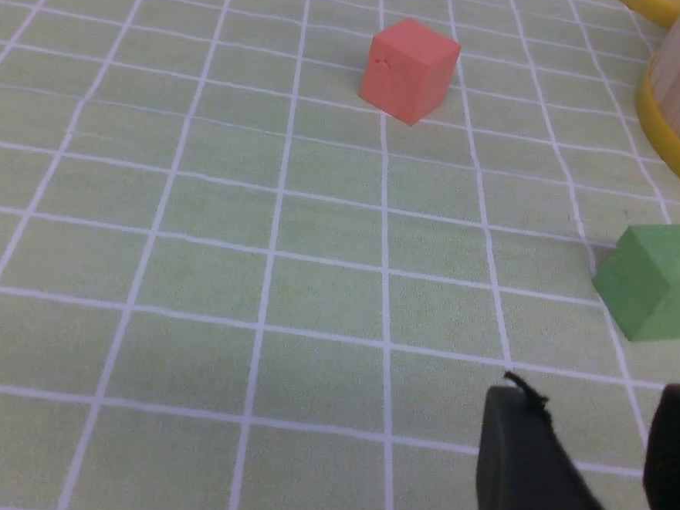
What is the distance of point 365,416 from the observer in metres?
0.237

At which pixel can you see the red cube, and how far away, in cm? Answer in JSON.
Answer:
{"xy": [408, 69], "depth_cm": 34.9}

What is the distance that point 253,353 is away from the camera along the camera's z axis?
0.243 metres

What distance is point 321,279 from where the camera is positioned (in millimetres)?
275

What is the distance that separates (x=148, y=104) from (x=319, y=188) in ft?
0.303

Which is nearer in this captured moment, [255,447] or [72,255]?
[255,447]

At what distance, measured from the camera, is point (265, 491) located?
21.0 cm

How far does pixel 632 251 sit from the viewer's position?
28.9 cm

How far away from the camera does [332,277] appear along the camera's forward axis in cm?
27.7

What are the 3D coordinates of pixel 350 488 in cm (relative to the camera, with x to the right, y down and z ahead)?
(0.3, 7.3, 21.7)

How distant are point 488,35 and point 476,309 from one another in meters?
0.243

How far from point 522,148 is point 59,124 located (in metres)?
0.230

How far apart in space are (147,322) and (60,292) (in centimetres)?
3.2

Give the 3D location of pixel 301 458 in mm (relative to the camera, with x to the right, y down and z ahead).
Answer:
(-12, 65, 220)

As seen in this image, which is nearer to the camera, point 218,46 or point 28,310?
point 28,310

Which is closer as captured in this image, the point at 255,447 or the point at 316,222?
the point at 255,447

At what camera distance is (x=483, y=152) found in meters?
0.363

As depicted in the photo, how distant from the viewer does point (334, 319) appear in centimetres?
26.2
